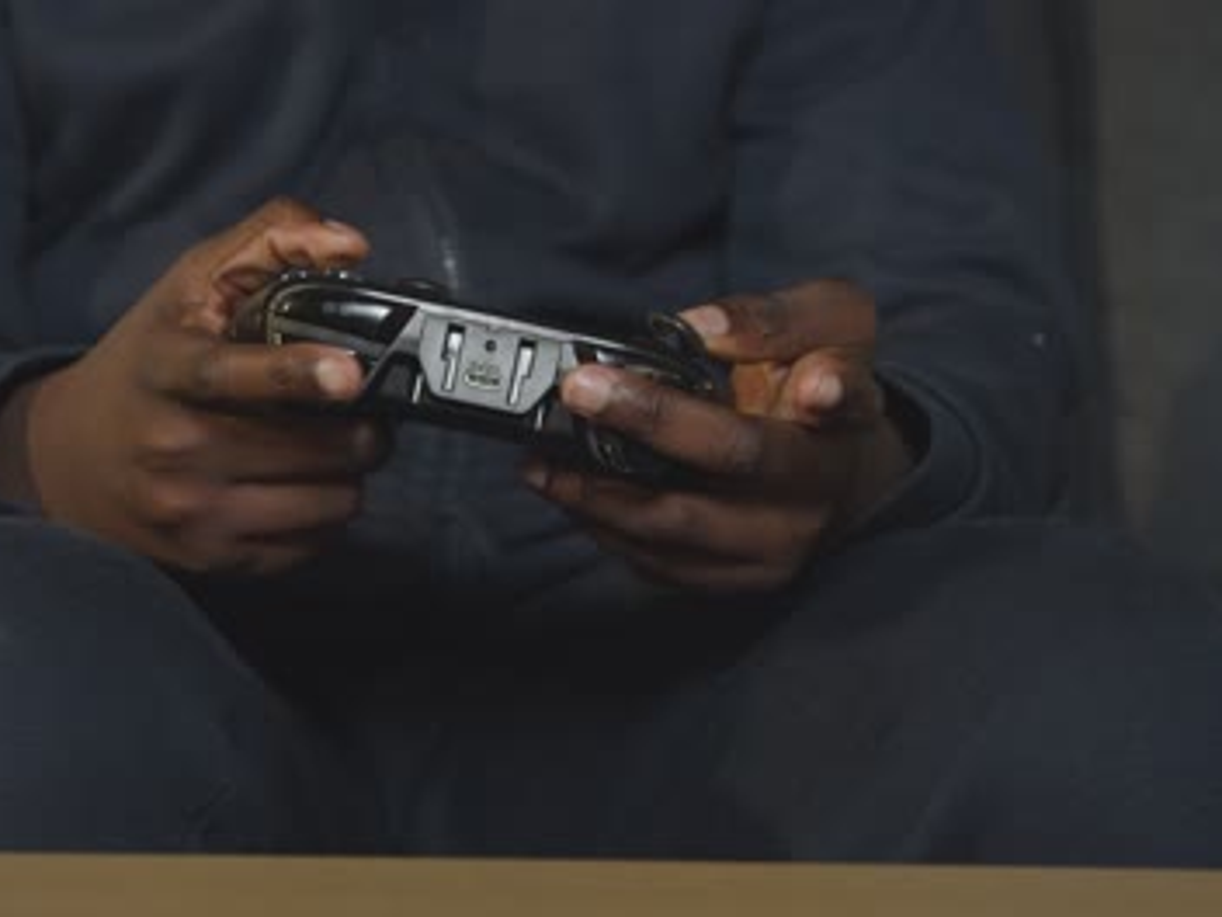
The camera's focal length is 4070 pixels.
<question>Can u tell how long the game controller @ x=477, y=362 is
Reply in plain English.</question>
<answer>Roughly 0.5ft.</answer>
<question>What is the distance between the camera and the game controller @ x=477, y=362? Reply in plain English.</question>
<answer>Looks like 4.1ft.</answer>
